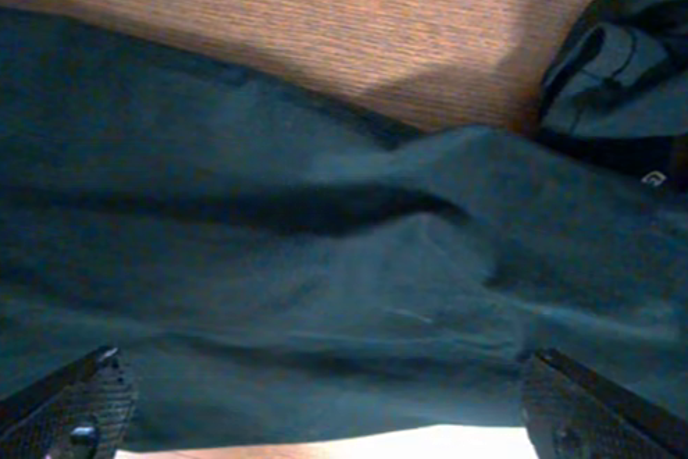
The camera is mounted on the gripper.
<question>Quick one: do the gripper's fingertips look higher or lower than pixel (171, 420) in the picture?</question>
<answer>Higher</answer>
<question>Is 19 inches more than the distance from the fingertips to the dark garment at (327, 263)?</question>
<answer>Yes</answer>
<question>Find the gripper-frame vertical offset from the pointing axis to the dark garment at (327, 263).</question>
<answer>Down: 3.1 inches</answer>
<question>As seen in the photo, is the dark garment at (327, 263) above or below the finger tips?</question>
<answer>Above</answer>
